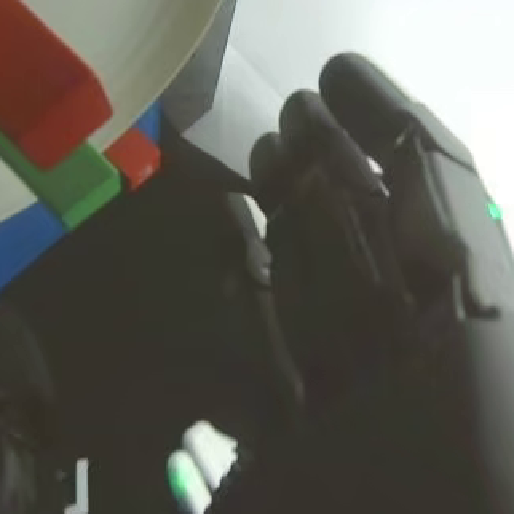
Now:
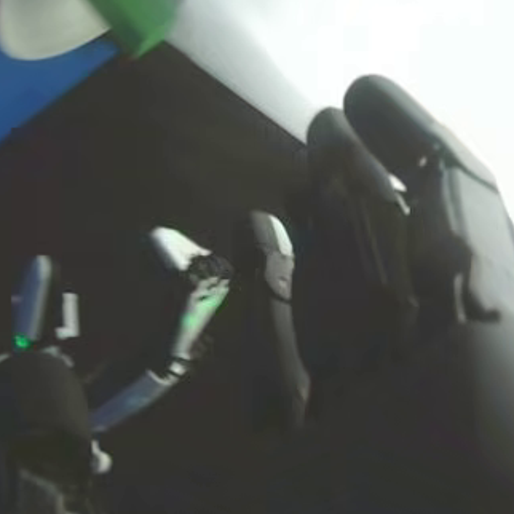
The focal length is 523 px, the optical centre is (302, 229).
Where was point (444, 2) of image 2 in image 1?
[506, 93]
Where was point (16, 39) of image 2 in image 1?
out of view
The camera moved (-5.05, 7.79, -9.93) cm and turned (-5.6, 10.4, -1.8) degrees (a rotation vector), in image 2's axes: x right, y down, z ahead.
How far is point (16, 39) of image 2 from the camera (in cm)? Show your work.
Match in image 1: out of view, so can't triangulate
Depth by eye ≈ 27.9 cm
